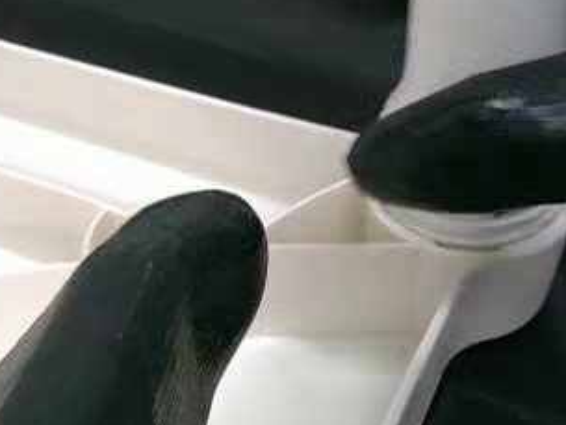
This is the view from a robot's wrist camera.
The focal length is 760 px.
Which is the more distant of the surface at (97,312) and the surface at (388,128)?
surface at (388,128)
Under 100 mm from the camera, the surface at (115,342)?
Yep
What's the front-to-back distance from the surface at (140,227) to the surface at (147,167), relative to the camera? Report lengths in mm. Number only.
157
Could you estimate how far the surface at (448,281) is from the camera? Report lengths in mm. Number only.
183
Is distance camera to the surface at (173,173) smaller than 400 mm?
Yep
